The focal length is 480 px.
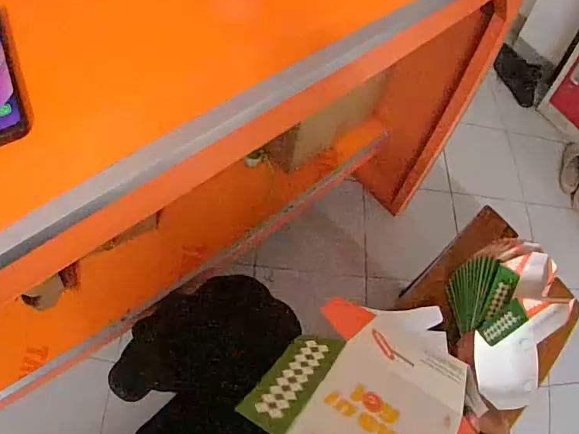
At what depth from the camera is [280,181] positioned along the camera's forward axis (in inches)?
44.89

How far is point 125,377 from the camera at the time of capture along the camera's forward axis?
0.81 m

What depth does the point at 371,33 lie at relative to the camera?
1.312 feet

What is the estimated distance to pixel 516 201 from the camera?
1.40m

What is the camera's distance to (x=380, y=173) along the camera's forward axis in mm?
1261

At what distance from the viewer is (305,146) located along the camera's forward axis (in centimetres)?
111.5

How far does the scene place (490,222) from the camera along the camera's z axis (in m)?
0.83

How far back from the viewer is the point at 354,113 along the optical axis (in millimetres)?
1117

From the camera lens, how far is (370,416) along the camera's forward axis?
0.947 ft
